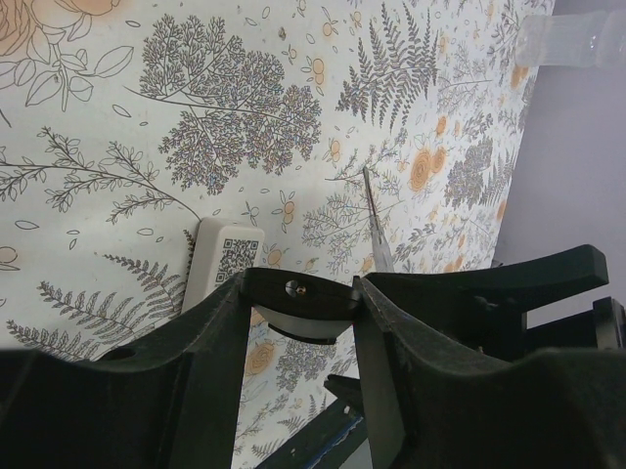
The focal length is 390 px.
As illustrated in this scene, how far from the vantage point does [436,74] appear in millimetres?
374

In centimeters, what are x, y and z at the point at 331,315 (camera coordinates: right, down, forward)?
(0.8, 2.4, 12.0)

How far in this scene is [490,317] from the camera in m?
0.221

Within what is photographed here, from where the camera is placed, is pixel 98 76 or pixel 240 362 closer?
pixel 240 362

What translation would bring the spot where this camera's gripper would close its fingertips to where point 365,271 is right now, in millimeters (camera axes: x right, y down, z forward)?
(60, 15, 228)

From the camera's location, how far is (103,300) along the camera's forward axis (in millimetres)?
189

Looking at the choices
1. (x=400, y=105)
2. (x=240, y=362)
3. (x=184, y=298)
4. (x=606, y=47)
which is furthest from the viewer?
(x=606, y=47)

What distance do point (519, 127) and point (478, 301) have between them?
21.06 inches

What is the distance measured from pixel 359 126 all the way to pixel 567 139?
544mm

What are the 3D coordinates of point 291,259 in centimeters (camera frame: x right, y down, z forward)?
(-1.0, 1.6, 28.9)

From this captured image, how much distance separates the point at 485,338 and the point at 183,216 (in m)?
0.191

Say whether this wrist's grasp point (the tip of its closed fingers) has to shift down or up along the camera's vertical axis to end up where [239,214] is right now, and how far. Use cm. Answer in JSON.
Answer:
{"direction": "up", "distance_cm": 3.3}

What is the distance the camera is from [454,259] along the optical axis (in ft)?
1.866

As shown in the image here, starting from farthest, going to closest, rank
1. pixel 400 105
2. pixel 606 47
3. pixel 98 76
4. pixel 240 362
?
pixel 606 47 > pixel 400 105 > pixel 98 76 > pixel 240 362

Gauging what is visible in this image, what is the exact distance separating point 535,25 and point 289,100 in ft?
1.448

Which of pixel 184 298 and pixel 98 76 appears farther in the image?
pixel 184 298

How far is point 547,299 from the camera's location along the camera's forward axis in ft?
0.647

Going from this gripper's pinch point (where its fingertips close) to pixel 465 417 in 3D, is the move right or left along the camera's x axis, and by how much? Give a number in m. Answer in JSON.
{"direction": "right", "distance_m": 0.023}

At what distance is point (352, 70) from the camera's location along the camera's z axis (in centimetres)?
27.9

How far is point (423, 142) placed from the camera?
391 millimetres

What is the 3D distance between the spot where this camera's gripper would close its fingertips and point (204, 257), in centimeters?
8.2

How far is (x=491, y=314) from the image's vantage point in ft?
0.719

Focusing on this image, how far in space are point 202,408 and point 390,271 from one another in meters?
0.357

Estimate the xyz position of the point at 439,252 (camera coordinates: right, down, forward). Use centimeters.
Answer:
(18.2, 2.0, 51.8)

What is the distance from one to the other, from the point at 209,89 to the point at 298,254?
13.8 cm

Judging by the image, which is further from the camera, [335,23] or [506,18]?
[506,18]

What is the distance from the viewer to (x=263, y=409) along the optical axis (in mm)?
316
